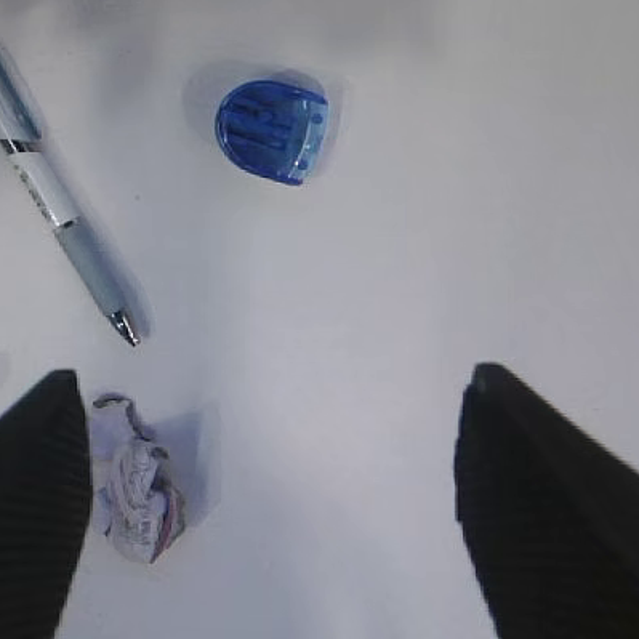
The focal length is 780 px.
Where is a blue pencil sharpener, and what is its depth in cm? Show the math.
Position in the image: (274, 132)
Endpoints: (217, 110), (322, 144)
Size in the image = sqrt((322 - 217)^2 + (144 - 110)^2) = 110 px
True size ≈ 4.2 cm
Depth = focal length * true size / size in the image = 780 * 4.2 / 110 = 29.8 cm
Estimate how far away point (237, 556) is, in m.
0.330
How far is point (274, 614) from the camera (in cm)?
33.2
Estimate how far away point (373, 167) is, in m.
0.311
